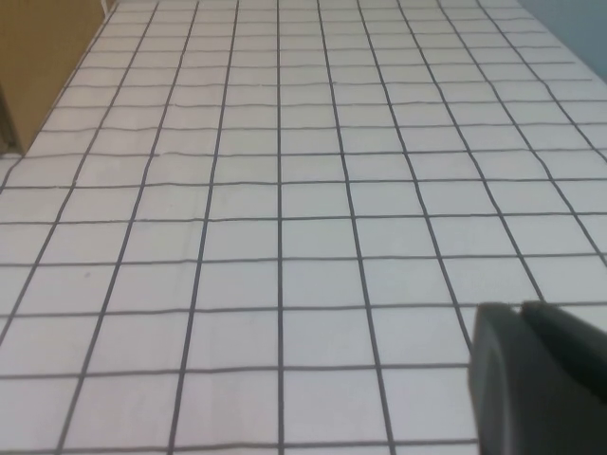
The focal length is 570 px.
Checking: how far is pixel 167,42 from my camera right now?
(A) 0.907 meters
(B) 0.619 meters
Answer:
B
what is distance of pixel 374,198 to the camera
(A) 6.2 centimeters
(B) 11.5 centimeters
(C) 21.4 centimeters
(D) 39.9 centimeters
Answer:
D
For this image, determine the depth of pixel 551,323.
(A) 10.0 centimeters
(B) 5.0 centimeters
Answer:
A
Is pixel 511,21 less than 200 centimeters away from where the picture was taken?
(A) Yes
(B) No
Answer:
A
